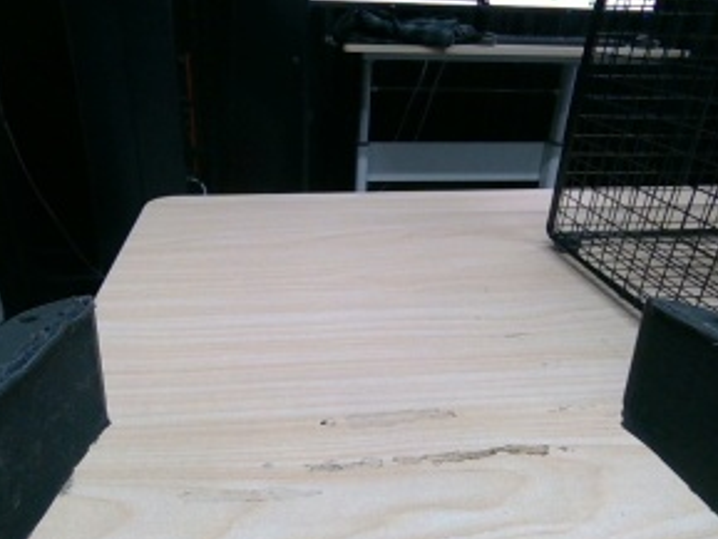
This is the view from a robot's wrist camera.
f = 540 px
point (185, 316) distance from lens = 12 inches
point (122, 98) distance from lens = 48 inches
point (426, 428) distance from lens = 9 inches
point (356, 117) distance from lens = 81 inches
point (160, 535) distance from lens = 7 inches
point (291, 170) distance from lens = 72 inches
